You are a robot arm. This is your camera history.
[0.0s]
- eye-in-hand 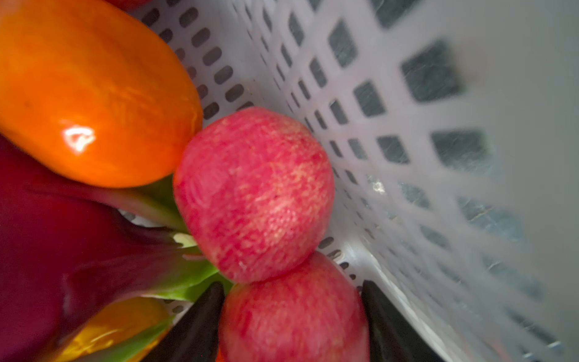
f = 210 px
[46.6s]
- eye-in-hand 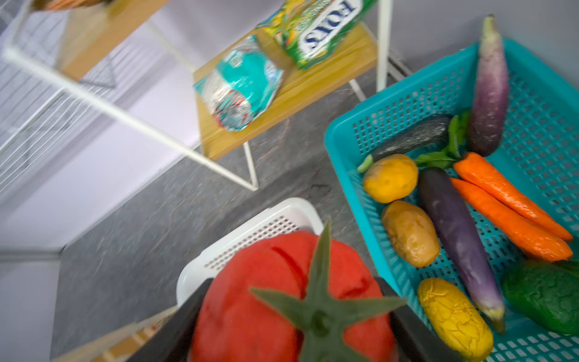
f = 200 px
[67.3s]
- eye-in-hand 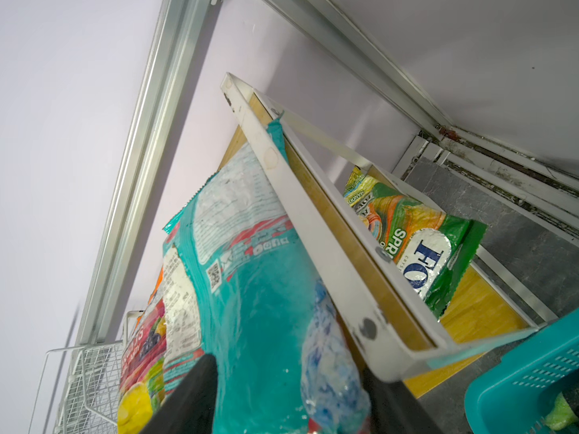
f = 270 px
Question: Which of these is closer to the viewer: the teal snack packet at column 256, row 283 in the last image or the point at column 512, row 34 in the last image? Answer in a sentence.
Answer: Out of the teal snack packet at column 256, row 283 in the last image and the point at column 512, row 34 in the last image, closest to the camera is the teal snack packet at column 256, row 283 in the last image.

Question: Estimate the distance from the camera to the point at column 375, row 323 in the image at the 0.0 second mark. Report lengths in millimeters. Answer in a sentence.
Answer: From where the picture was taken, the point at column 375, row 323 in the image at the 0.0 second mark is about 80mm away.

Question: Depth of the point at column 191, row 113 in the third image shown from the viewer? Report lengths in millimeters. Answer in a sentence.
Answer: The camera depth at the point at column 191, row 113 in the third image shown is 287mm.

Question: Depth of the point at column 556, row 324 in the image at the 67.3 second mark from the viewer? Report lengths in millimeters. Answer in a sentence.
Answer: The point at column 556, row 324 in the image at the 67.3 second mark appears at a camera distance of 223mm.

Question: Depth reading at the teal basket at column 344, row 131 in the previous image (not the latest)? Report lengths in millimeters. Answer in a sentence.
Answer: The distance from the camera to the teal basket at column 344, row 131 in the previous image (not the latest) comes out to 322mm.

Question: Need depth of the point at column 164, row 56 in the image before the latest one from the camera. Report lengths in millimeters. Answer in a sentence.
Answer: The distance from the camera to the point at column 164, row 56 in the image before the latest one is 425mm.

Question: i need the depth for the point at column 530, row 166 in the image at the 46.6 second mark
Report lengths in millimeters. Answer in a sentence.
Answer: The point at column 530, row 166 in the image at the 46.6 second mark lies at roughly 277mm from the camera.

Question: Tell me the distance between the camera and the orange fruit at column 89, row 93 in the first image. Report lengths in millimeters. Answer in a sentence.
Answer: The z-distance from the camera to the orange fruit at column 89, row 93 in the first image is 57mm.

